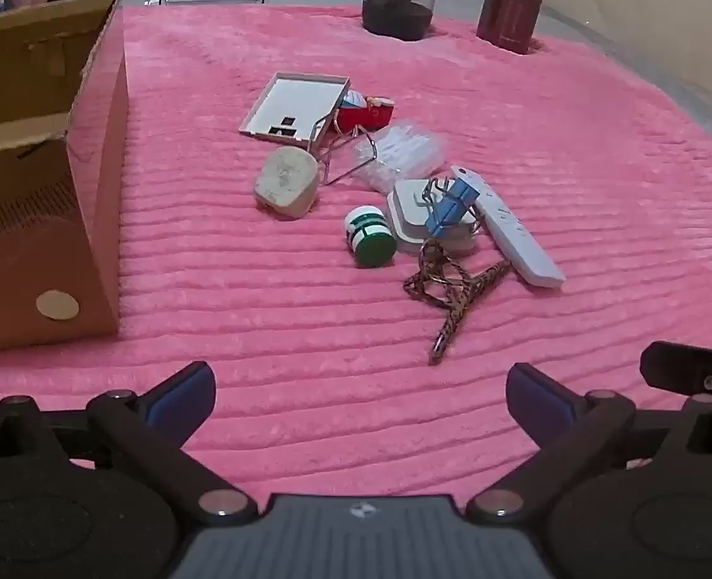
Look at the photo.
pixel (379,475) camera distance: 221 millimeters
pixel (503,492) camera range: 64 millimeters
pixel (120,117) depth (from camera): 362 millimeters
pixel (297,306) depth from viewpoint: 292 millimeters
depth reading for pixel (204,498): 63 millimeters
